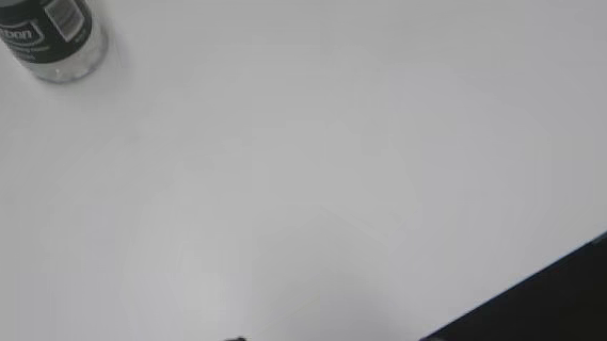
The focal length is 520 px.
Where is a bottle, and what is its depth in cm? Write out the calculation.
Location: (56, 36)
Opposite edges: (3, 41), (106, 41)
Size in pixels = 106 - 3 = 103 px
True size ~ 6.6 cm
Depth = focal length * true size / size in pixels = 520 * 6.6 / 103 = 33.3 cm
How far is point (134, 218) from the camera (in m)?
0.342
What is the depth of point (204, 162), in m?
0.356
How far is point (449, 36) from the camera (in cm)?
39.0
